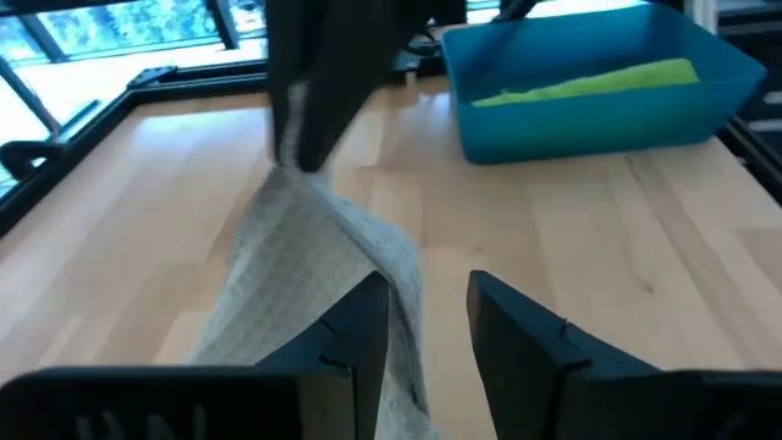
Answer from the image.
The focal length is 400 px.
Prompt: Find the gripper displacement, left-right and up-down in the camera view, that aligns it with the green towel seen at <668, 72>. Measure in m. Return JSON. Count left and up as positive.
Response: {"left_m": -0.244, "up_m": 0.063}

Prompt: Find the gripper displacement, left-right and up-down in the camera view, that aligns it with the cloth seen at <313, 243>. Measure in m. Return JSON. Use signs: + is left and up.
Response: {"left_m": 0.035, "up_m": 0.009}

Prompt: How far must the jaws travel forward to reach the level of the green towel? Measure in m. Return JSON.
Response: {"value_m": 0.294}

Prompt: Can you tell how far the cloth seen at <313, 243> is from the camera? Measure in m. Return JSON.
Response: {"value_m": 0.120}

